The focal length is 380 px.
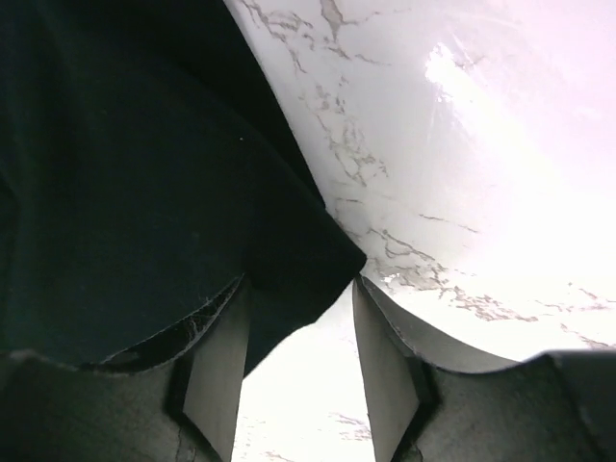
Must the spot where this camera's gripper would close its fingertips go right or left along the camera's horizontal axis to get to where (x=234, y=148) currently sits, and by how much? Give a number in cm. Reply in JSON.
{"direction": "left", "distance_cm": 2.3}

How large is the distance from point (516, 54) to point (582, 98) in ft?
0.08

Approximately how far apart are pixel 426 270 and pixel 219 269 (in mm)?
83

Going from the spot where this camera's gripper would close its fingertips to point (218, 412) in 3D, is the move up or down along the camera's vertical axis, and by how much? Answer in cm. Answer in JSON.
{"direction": "down", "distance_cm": 2.3}

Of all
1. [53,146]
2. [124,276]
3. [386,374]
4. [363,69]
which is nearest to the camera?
[386,374]

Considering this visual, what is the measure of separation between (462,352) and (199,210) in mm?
106

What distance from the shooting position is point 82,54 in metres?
0.12

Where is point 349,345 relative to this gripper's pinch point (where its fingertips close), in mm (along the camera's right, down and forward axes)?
(21, 30, 19)

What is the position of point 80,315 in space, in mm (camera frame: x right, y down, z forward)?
(-110, 41, 181)

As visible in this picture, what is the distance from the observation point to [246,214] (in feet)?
0.47

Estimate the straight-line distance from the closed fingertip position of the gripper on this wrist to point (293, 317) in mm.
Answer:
22

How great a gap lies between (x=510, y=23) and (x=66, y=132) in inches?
5.88

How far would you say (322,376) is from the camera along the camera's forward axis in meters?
0.18

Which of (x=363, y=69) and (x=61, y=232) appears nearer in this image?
(x=363, y=69)

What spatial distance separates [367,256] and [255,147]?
0.06 m

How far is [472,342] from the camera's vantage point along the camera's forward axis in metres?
0.16

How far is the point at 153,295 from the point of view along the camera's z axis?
169mm

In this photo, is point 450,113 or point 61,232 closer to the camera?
point 450,113

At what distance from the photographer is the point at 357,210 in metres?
0.14

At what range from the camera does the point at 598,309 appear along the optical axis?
0.14m

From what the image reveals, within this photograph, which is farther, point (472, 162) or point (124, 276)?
point (124, 276)

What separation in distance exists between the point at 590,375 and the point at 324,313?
0.433 ft

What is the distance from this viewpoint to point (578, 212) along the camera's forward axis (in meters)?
0.12

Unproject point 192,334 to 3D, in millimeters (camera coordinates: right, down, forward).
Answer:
(-26, 24, 88)

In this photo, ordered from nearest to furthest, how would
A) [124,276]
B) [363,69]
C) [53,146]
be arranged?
[363,69]
[53,146]
[124,276]

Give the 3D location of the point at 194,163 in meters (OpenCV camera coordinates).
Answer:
(-0.040, -0.025, 0.135)

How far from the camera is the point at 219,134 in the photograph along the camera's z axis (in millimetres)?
129
